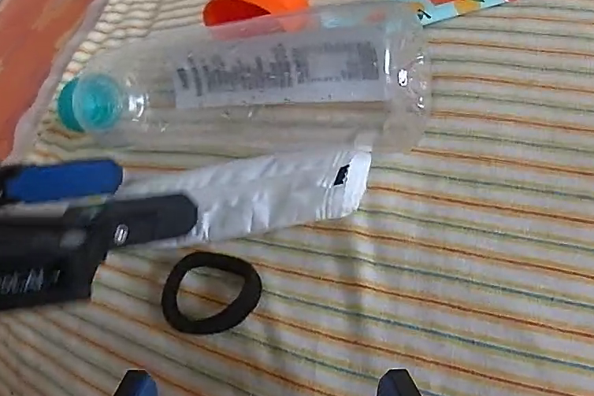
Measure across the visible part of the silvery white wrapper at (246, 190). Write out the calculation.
True size ≈ 2.8 cm
Endpoints: (242, 159), (252, 237)
Size in pixels = √((252 - 242)² + (237 - 159)²) = 79 px
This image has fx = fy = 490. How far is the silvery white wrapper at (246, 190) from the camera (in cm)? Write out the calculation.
Depth = focal length × true size / size in pixels = 490 × 2.8 / 79 = 17.4 cm
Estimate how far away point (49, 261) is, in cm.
12.4
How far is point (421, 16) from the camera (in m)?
0.183
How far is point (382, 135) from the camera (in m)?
0.173
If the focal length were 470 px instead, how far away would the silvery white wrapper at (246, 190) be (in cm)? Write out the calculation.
Depth = focal length × true size / size in pixels = 470 × 2.8 / 79 = 16.7 cm
